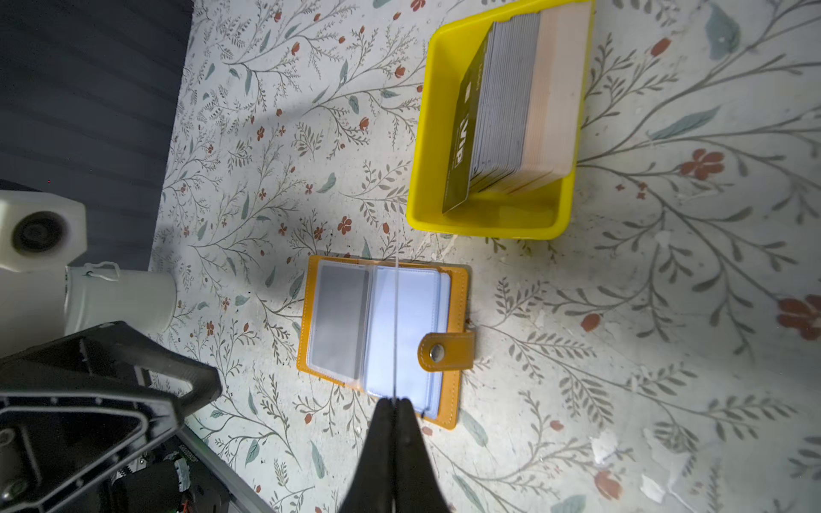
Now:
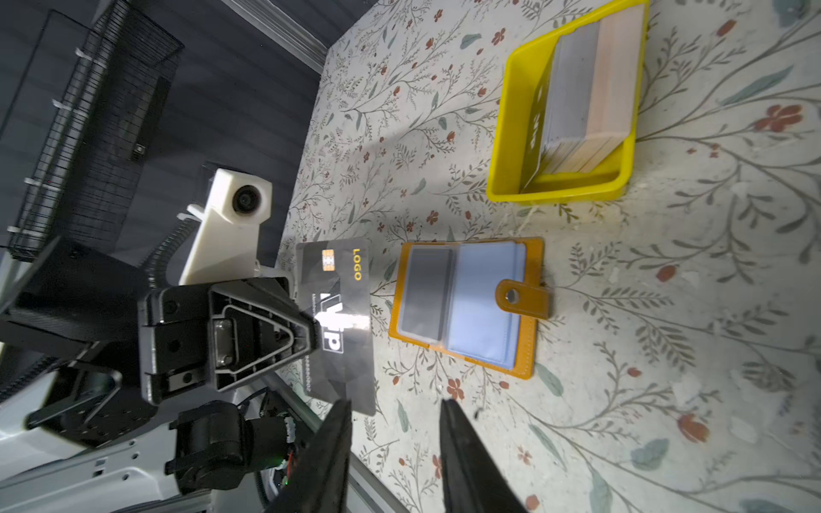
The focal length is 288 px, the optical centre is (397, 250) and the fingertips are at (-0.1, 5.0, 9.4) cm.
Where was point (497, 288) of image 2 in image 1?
[421, 345]
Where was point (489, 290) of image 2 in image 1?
[410, 328]
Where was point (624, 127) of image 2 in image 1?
[564, 163]
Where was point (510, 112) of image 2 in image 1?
[433, 111]
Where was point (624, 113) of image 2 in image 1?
[565, 146]
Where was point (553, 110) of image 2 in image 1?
[485, 123]
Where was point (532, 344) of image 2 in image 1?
[456, 390]
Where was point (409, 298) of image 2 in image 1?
[320, 325]
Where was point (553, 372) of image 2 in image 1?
[477, 420]
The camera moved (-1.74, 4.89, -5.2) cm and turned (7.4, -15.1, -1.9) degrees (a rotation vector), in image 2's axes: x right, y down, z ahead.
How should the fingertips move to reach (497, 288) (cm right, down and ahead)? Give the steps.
In image 1: (421, 345)
Lens distortion: small
Corrected for the turn = (421, 345) rotated by (-7.4, 15.1, 1.9) degrees = (501, 398)
Disparity in y = 398 - 288 = 110 px
Pixels from centre = 398 - 250 = 148 px
Depth = (focal length * move down - pixels from centre * move ahead) / disparity = (288 * 4.89 - 148 * (-5.2)) / 110 = (1408.32 - (-769.6)) / 110 = 2177.92 / 110 = 19.8 cm
Right of the camera: about 7.0 cm
Down from the camera: about 2.4 cm
From the fingertips = (right, down, depth) - fingertips = (7.0, 2.4, 19.8) - (-0.1, 5.0, 9.4) = (7.1, -2.6, 10.4) cm
Between the fingers? no
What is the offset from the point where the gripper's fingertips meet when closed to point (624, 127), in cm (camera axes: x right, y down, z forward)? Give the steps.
In image 1: (564, 163)
Lens distortion: small
Corrected for the turn = (564, 163) rotated by (-7.4, 15.1, 1.9) degrees = (681, 196)
Disparity in y = 196 - 127 = 69 px
Pixels from centre = 196 - 250 = -54 px
Depth = (focal length * move down - pixels from centre * move ahead) / disparity = (288 * 4.89 - (-54) * (-5.2)) / 69 = (1408.32 - 280.8) / 69 = 1127.52 / 69 = 16.3 cm
Right of the camera: about 12.9 cm
Down from the camera: about -6.6 cm
From the fingertips = (right, down, depth) - fingertips = (12.9, -6.6, 16.3) - (-0.1, 5.0, 9.4) = (13.0, -11.6, 6.9) cm
Between the fingers? no
